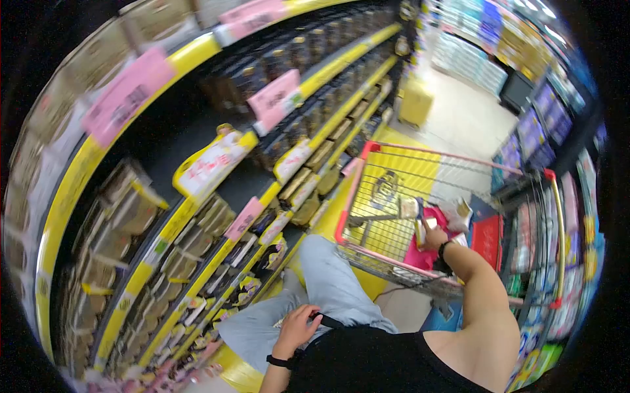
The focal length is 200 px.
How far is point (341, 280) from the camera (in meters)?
0.571

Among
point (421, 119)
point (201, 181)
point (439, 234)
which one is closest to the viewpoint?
point (201, 181)

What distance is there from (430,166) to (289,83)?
4.987 feet

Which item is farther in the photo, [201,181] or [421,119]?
[421,119]

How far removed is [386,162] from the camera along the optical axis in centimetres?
141.7

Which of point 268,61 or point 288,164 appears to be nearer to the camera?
point 268,61

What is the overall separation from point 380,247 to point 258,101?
25.89 inches

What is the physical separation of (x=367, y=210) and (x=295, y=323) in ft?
1.708

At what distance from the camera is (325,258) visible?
0.646 meters

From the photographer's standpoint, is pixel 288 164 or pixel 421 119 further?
pixel 421 119

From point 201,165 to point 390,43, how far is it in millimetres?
1138

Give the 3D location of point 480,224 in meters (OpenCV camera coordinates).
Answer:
(0.696, 0.146, 0.559)

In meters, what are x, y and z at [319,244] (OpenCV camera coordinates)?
(0.054, 0.200, 0.686)

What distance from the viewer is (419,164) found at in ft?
4.730

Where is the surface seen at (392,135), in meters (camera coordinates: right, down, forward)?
(0.702, -0.413, 1.458)

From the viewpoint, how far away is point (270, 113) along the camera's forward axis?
1.505ft

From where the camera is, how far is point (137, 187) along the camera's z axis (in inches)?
10.26

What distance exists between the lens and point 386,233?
2.449ft

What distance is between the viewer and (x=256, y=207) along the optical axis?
0.615 m

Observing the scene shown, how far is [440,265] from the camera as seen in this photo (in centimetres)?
49.1

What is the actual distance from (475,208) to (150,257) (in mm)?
1699

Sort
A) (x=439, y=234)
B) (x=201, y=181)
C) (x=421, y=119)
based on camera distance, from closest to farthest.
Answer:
(x=201, y=181), (x=439, y=234), (x=421, y=119)

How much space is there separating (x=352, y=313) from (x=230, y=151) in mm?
530
